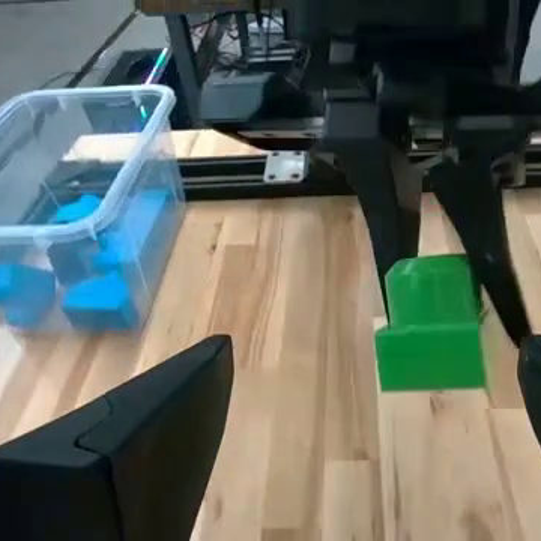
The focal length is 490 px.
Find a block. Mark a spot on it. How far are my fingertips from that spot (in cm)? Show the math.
Where the fingertips would meet: pixel (381, 360), depth ≈ 11.0 cm
Block: pixel (432, 319), depth ≈ 14.8 cm
Forward = object depth - fingertip depth = 14.8 - 11.0 = 3.8 cm
Right of the fingertips ≈ 1.9 cm
Down from the fingertips ≈ -0.6 cm
Distance = sqrt(forward^2 + right^2 + down^2) = sqrt(3.8^2 + 1.9^2 + (-0.6)^2) = 4.3 cm
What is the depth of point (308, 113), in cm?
19.4
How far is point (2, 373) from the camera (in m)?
0.454
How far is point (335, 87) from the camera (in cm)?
17.5
